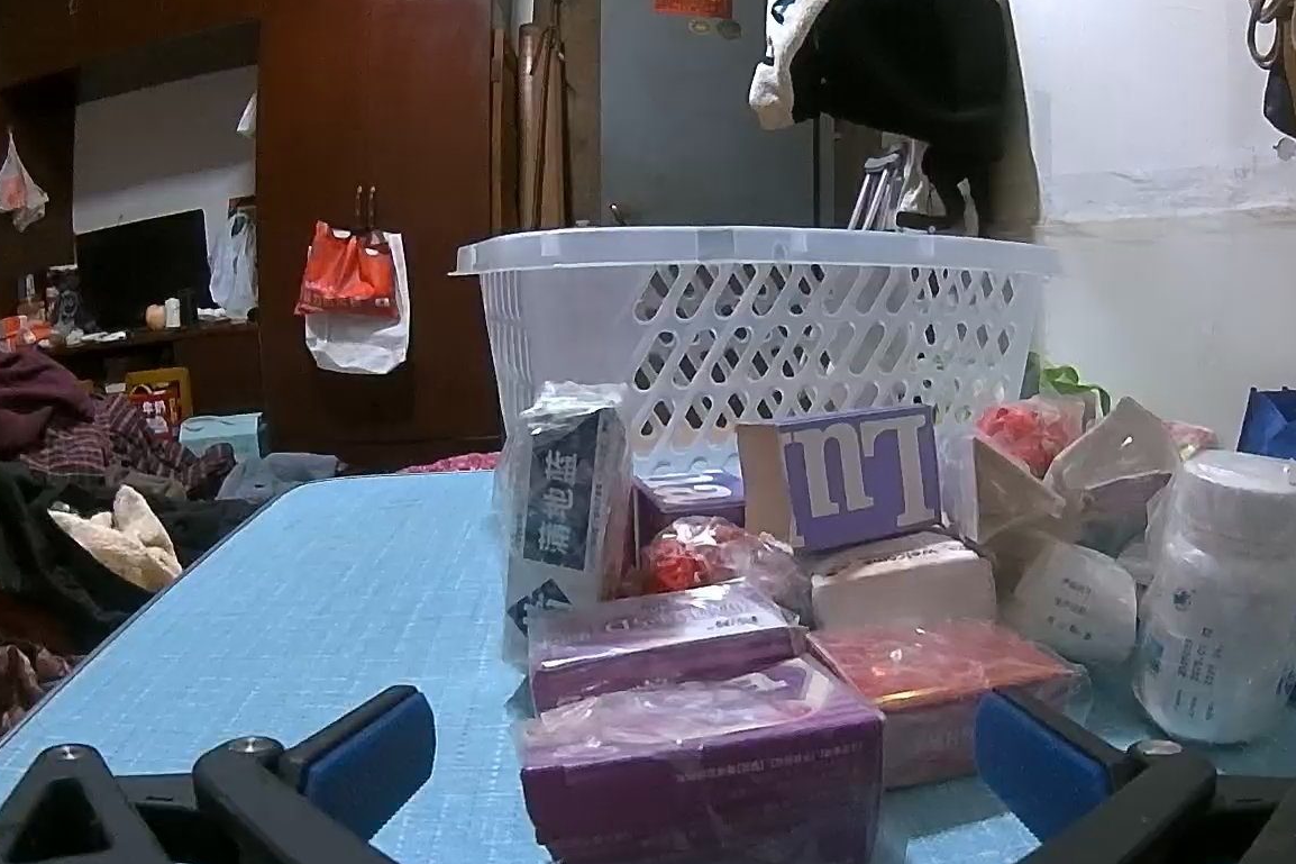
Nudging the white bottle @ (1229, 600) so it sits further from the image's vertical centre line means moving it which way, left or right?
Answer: right
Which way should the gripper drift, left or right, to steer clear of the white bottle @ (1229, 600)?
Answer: left
